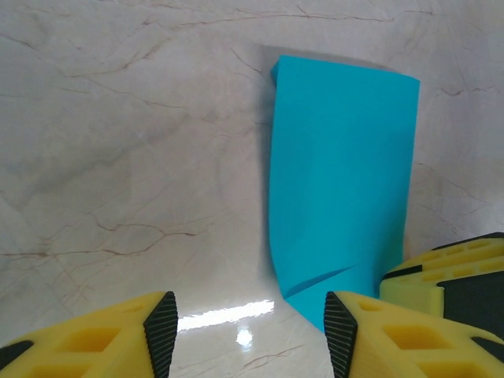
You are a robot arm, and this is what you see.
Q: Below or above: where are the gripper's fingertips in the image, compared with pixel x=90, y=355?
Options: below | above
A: above
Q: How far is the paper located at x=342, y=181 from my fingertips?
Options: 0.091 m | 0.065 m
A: 0.091 m
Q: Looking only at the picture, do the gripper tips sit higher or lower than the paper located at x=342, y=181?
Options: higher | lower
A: lower
